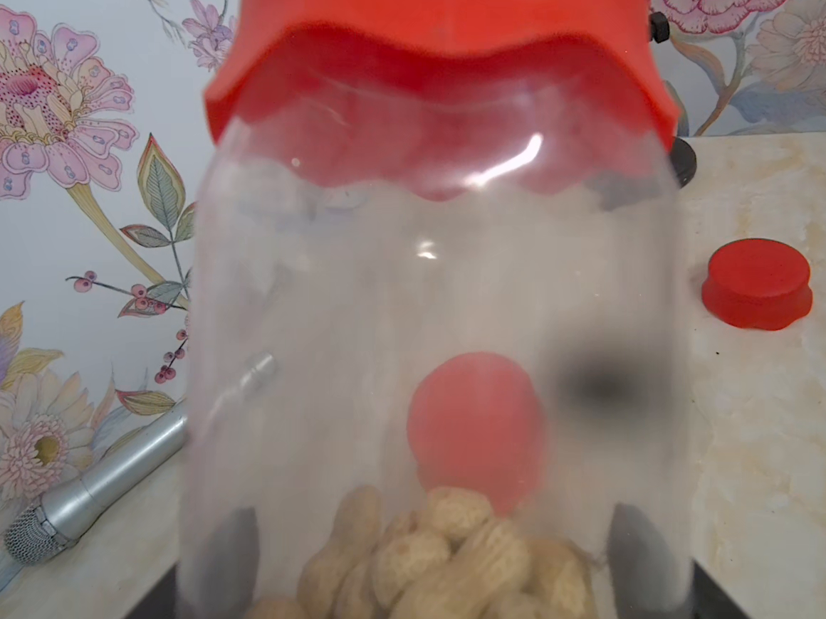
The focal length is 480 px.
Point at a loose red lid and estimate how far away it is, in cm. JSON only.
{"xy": [757, 286], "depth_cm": 35.5}
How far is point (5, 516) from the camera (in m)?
0.395
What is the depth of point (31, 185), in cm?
39.4
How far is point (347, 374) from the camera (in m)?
0.106
